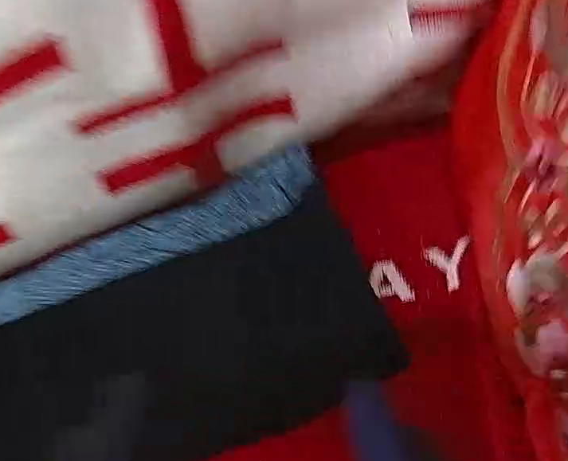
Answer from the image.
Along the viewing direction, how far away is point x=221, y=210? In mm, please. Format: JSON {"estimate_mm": 297}
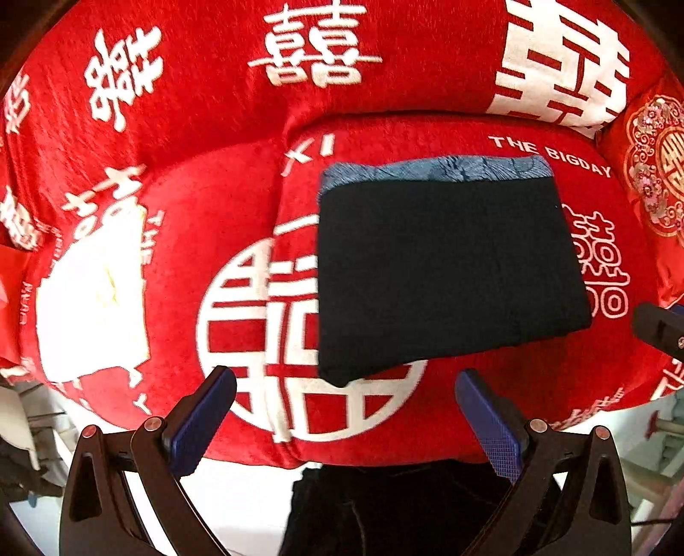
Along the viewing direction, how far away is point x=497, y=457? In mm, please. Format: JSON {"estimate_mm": 65}
